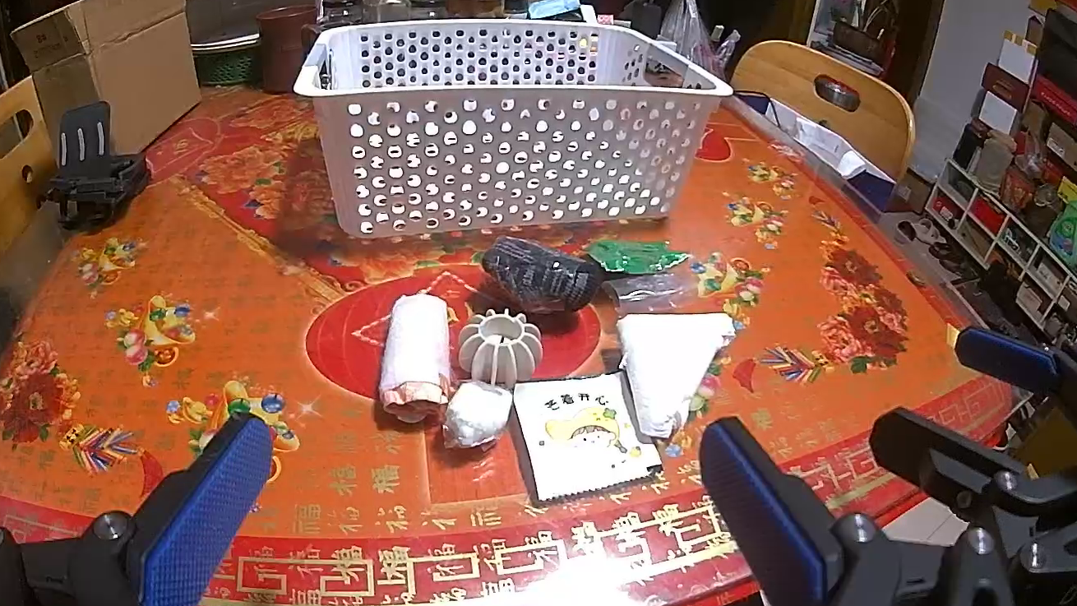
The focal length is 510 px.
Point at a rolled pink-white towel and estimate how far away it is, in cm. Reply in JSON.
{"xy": [415, 359], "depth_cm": 24.8}
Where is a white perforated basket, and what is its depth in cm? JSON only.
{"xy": [508, 137], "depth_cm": 31.1}
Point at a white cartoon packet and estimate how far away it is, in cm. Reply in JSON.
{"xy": [586, 441], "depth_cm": 23.3}
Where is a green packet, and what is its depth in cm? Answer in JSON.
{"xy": [635, 254], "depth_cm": 33.7}
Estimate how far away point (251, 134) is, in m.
0.515
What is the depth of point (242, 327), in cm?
29.5
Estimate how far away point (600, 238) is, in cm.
38.8
